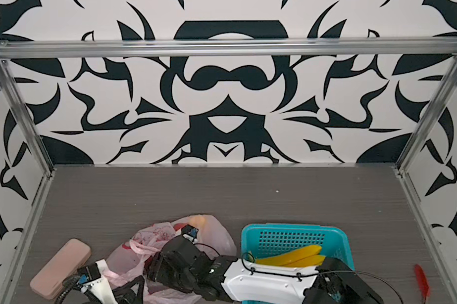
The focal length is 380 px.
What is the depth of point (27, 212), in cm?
119.1
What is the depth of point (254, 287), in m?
0.63
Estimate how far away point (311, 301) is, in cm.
52.5
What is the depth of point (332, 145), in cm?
124.4
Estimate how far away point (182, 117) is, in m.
1.16
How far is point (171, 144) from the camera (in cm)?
121.7
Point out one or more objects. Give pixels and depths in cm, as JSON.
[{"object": "red kitchen tongs", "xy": [423, 283], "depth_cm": 94.9}]
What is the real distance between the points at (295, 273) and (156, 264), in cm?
35.6
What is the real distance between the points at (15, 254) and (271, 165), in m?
0.85
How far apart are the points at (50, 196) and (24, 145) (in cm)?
17.9
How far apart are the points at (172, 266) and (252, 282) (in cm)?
19.0
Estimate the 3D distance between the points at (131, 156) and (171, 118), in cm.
20.3
